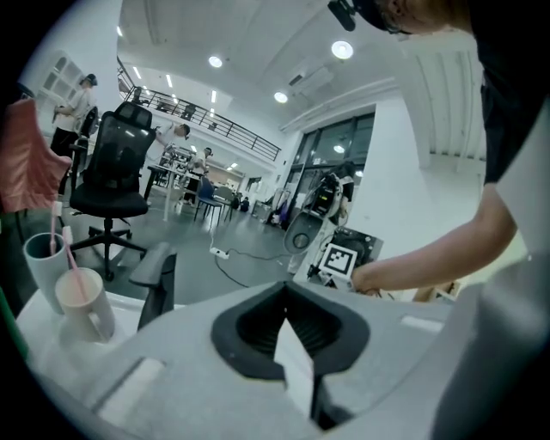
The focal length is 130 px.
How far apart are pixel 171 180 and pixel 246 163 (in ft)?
15.902

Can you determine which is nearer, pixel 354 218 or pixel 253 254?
pixel 253 254

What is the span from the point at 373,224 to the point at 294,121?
5.120m

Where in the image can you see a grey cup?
(39, 262)

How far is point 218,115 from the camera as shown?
431.4 centimetres

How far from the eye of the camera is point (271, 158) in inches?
232.42

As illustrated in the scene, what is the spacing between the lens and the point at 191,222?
1.942 metres

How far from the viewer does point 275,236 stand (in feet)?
10.848

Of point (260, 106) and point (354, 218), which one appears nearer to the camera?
point (354, 218)

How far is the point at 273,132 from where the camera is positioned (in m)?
5.655

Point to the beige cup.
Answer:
(83, 301)

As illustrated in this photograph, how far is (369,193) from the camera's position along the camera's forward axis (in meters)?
2.384

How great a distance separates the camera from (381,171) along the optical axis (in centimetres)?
222.5

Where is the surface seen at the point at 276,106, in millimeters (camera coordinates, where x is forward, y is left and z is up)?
(4641, 247, 4874)

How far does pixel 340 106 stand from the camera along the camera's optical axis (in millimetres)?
3283

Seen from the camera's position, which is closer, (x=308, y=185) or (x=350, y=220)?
(x=350, y=220)

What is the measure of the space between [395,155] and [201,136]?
6210 mm

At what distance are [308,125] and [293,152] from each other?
1299 mm

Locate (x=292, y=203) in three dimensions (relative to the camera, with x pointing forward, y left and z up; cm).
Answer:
(476.0, -39.8, 52.7)
